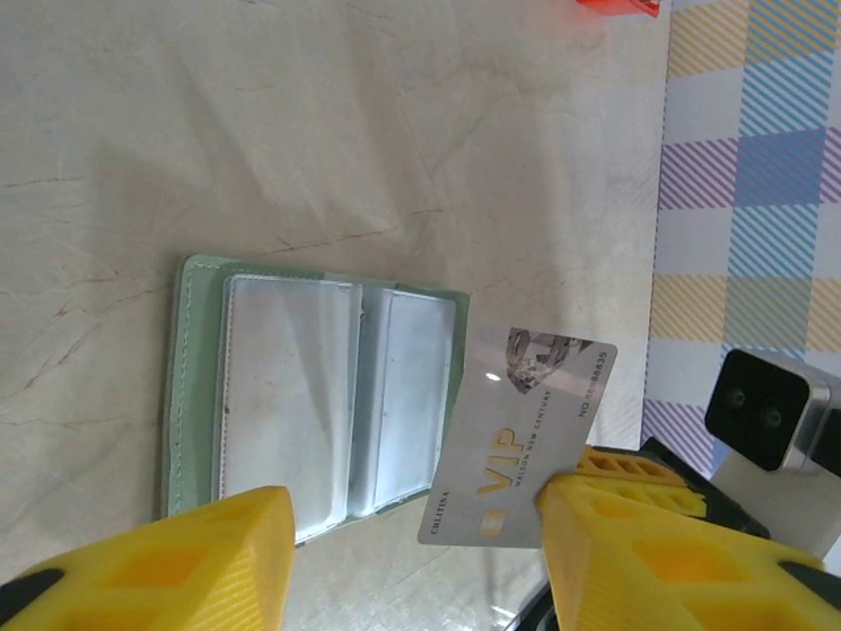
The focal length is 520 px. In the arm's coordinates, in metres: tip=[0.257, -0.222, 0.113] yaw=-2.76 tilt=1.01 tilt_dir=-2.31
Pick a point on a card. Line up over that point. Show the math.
Card: pixel (532, 387)
Where the gripper would land: (142, 427)
Offset right in the image ≈ 0.091 m
Offset up in the image ≈ 0.006 m
Image right, in the arm's axes = (cos(yaw), sin(yaw)) = (cos(-2.76), sin(-2.76)) = (-0.928, -0.372)
Image up, in the arm's axes = (-sin(yaw), cos(yaw)) = (0.372, -0.928)
Move = offset right · image right + offset up · image up = 0.091 · (-0.928, -0.372) + 0.006 · (0.372, -0.928) = (-0.082, -0.039) m
Goal = tip + move = (0.257, -0.222) + (-0.082, -0.039) = (0.175, -0.261) m
Length of the move = √((-0.082)² + (-0.039)²) = 0.091 m
Already lined up (within 0.02 m)? 0.091 ≥ 0.02, so no
